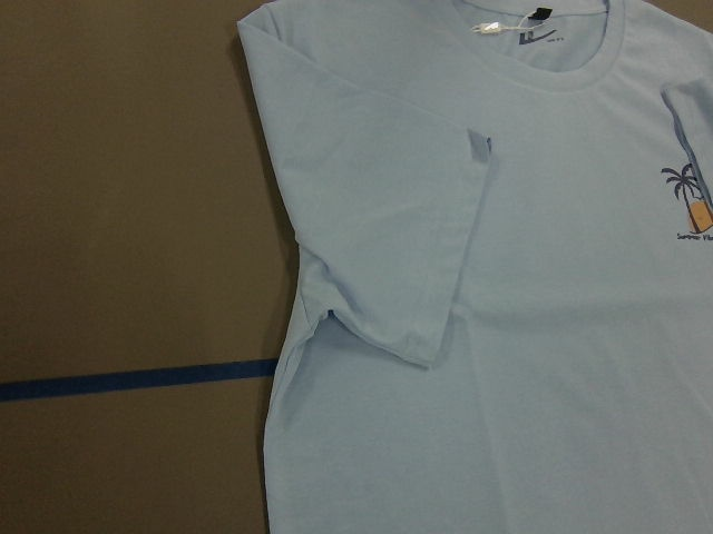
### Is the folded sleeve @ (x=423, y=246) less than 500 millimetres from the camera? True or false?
true

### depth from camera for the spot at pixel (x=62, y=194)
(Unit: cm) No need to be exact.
31 centimetres

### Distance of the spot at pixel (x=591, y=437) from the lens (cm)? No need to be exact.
34 centimetres

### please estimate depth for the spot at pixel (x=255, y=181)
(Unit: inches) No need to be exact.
13 inches

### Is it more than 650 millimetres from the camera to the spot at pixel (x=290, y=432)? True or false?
false

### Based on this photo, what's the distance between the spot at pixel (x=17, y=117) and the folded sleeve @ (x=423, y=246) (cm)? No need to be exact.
27 centimetres

